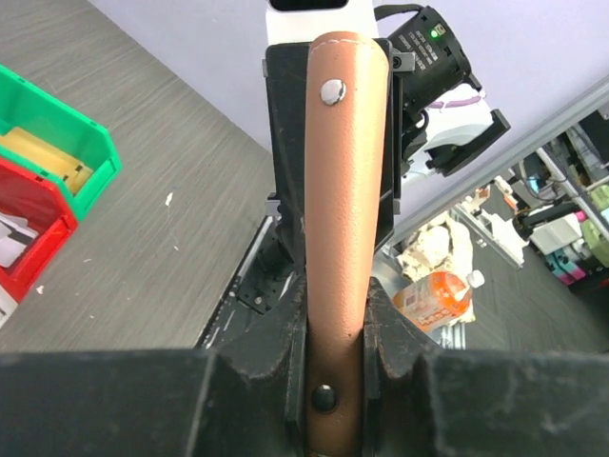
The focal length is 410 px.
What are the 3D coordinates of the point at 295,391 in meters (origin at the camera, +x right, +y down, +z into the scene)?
(-0.002, 0.034, 0.087)

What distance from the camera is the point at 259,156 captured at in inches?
34.81

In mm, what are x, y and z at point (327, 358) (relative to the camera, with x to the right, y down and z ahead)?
(6, 31, 97)

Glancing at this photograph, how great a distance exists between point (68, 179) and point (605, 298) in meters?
5.884

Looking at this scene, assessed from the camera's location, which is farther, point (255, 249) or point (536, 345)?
point (536, 345)

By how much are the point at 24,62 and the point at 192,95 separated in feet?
0.924

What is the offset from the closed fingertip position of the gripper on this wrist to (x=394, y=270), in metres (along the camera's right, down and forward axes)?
(0.205, 0.082, 0.819)

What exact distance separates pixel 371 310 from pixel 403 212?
0.882 metres

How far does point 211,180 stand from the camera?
75.9cm

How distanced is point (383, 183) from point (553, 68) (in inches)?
26.29

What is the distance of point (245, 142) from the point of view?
87.9cm

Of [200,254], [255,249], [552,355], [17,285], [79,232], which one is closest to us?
[552,355]

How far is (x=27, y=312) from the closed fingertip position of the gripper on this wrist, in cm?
46.2

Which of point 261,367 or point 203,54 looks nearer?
point 261,367

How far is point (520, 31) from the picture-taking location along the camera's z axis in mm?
665

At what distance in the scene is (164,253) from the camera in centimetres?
62.1

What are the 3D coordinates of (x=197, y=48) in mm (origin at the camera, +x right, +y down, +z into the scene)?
(-207, -353, 824)

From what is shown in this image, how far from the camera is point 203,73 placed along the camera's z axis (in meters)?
0.855

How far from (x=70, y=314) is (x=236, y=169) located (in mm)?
405

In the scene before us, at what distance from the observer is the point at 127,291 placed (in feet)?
1.830

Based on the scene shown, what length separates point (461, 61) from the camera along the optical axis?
0.877 ft

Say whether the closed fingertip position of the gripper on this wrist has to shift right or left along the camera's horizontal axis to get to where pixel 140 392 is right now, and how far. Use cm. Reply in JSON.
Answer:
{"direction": "left", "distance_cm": 2.4}

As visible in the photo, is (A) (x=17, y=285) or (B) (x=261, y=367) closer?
(B) (x=261, y=367)

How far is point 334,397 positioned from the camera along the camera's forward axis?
0.317 ft

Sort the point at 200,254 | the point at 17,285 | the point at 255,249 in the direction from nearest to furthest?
the point at 17,285
the point at 200,254
the point at 255,249

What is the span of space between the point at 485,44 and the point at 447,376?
792 mm

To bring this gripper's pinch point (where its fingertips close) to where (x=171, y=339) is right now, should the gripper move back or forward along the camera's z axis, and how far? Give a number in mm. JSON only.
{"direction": "forward", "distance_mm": 411}
